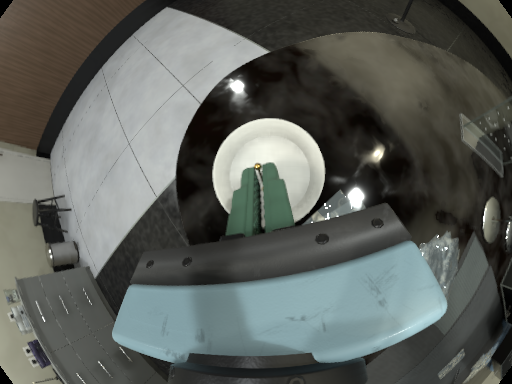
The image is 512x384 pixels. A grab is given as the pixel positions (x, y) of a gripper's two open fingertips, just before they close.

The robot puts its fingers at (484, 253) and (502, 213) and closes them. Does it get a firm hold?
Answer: No

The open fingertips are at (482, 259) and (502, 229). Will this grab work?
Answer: No

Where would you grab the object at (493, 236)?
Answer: [[485, 196], [495, 242]]

